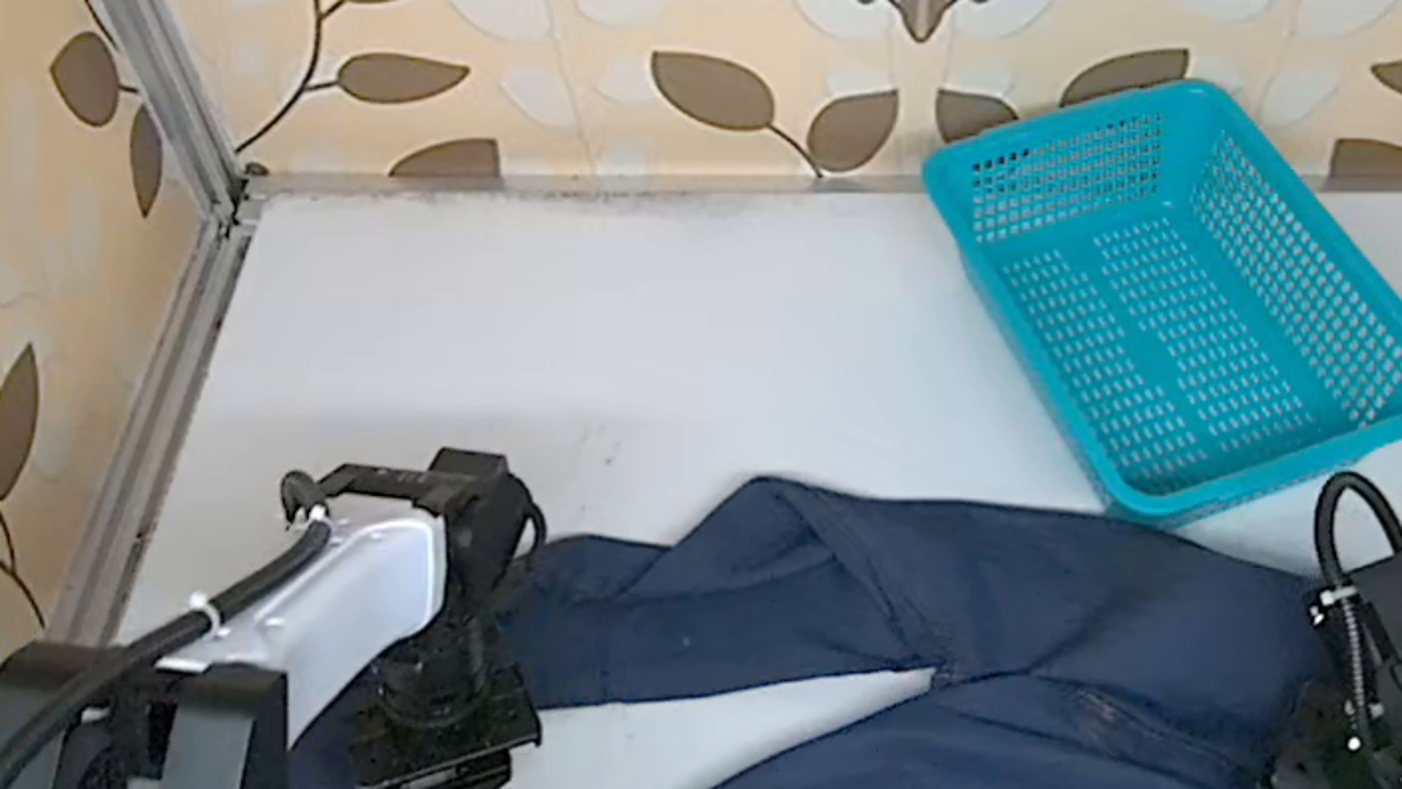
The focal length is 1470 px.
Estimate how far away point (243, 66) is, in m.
1.18
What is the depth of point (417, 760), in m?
0.79
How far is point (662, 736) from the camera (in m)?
0.92
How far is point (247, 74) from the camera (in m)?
1.18
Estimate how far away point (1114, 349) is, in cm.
112.0
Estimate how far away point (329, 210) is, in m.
1.23
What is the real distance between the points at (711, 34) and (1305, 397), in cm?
52.9
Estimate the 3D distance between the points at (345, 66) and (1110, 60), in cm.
61.4
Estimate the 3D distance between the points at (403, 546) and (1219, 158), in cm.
74.2
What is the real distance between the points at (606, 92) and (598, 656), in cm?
47.1
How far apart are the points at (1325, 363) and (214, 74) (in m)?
0.90
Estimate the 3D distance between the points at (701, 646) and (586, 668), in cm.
7.9
